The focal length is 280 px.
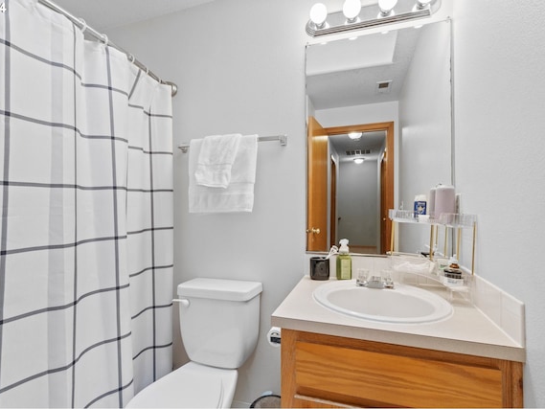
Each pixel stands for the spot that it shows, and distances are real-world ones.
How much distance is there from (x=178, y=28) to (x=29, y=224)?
4.69ft

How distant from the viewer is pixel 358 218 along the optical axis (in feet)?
4.71

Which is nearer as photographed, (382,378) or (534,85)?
(534,85)

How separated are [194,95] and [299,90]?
647 millimetres

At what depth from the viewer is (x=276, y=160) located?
5.05ft

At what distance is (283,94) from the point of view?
1521mm

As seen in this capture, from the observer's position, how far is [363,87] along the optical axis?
1.41 m

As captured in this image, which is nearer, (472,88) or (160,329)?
(472,88)

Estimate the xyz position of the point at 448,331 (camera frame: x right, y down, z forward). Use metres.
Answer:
(0.49, 0.36, 0.79)

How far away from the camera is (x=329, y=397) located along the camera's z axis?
86cm

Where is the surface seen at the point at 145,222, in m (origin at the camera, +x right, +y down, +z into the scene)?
(-0.70, 0.10, 1.52)

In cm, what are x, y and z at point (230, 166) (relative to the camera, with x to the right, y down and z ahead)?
(-22, -20, 147)

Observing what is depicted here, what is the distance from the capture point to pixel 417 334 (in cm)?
78

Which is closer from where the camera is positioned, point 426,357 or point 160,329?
point 426,357

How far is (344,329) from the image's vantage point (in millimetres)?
850

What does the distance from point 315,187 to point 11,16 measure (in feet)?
4.28

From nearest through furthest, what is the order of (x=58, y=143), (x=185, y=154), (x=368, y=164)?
(x=58, y=143) < (x=368, y=164) < (x=185, y=154)

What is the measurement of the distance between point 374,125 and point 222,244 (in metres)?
1.04

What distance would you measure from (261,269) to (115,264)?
719 millimetres

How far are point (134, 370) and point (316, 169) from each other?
140 centimetres

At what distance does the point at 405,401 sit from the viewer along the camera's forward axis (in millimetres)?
798

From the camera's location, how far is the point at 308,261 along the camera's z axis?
1.48 metres

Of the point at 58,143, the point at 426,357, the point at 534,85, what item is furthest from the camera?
the point at 58,143
